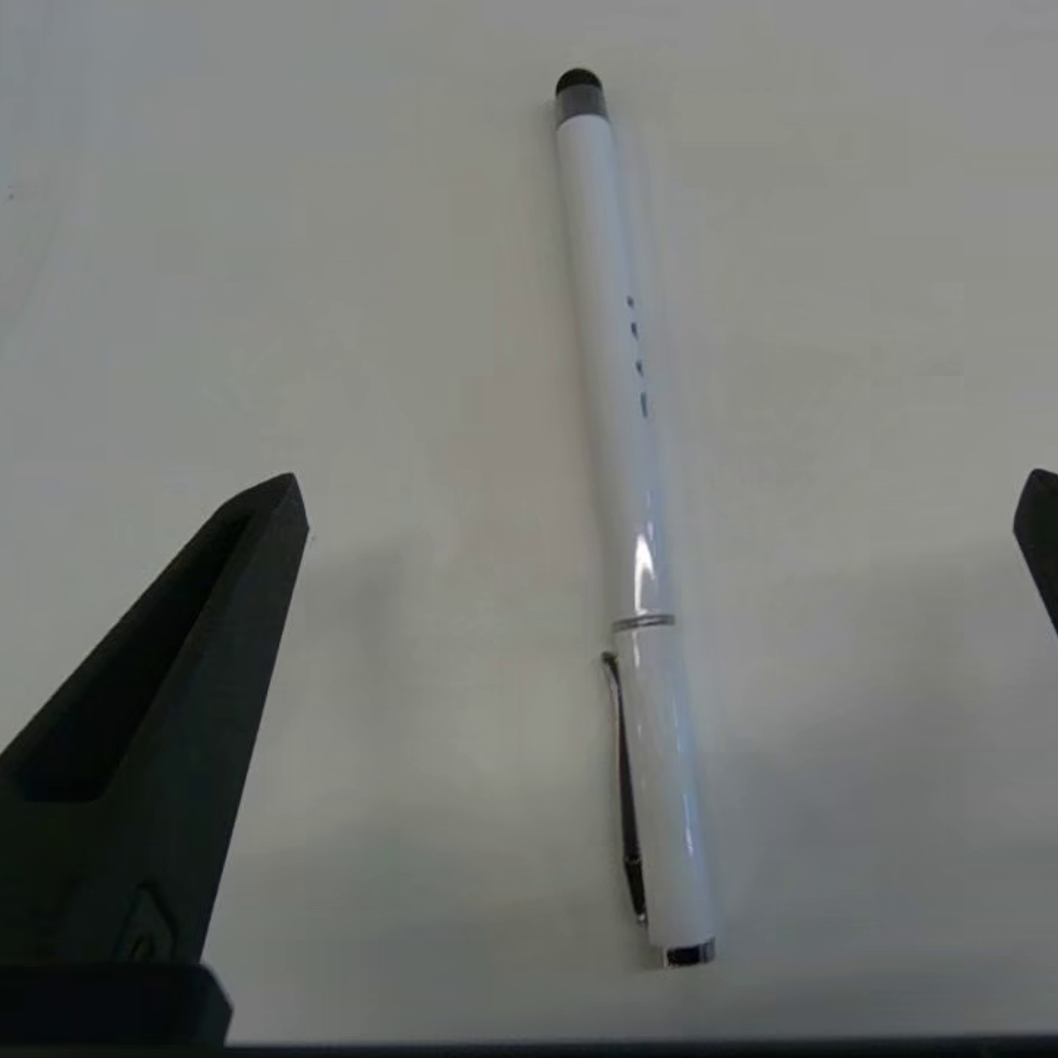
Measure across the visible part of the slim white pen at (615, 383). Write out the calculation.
Actual size: about 14.4 cm
Opposite edges: (579, 69), (683, 964)
Apparent size = sqrt((683 - 579)^2 + (964 - 69)^2) = 901 px
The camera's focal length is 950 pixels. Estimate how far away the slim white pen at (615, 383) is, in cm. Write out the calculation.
Distance from the camera = focal length * actual size / apparent size = 950 * 14.4 / 901 = 15.2 cm
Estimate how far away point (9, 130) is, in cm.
16.5
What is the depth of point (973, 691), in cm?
14.4
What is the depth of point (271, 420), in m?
0.154
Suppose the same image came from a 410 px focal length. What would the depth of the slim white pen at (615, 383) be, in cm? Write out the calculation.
Distance from the camera = focal length * actual size / apparent size = 410 * 14.4 / 901 = 6.6 cm
